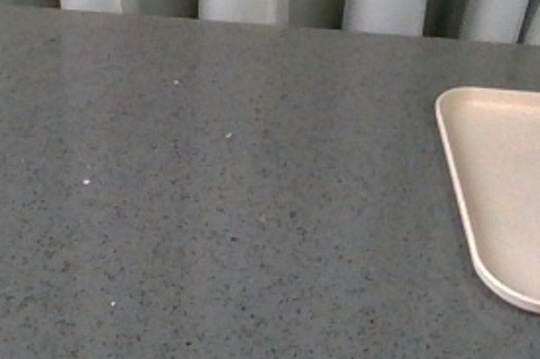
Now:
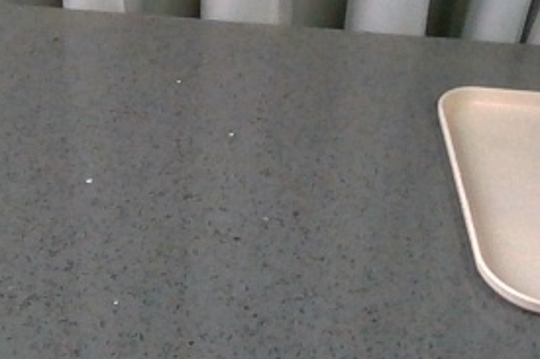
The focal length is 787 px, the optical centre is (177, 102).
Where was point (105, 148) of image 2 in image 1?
[102, 148]
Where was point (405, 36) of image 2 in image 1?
[402, 36]
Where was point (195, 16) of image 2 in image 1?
[192, 17]
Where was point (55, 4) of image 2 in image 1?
[53, 5]
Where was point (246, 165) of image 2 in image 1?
[243, 166]
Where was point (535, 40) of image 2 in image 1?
[532, 40]
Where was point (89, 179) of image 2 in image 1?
[86, 180]
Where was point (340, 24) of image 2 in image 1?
[338, 25]
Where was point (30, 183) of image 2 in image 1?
[27, 184]
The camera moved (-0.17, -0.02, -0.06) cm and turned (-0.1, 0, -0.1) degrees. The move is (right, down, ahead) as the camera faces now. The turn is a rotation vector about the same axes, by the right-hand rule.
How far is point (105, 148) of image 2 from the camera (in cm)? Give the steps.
Match in image 1: (102, 148)
Lens distortion: small
With the camera's turn undone = (102, 148) rotated by (0.1, 0, 0.1) degrees = (102, 146)
Disparity in x = 102 - 105 = -3 px, too small to triangulate
Depth ~ 54.4 cm
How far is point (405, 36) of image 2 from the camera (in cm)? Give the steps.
Match in image 1: (402, 36)
Lens distortion: small
With the camera's turn undone = (402, 36) rotated by (0.1, 0, 0.1) degrees = (402, 35)
Disparity in x = 402 - 405 = -3 px, too small to triangulate
Depth ~ 70.2 cm
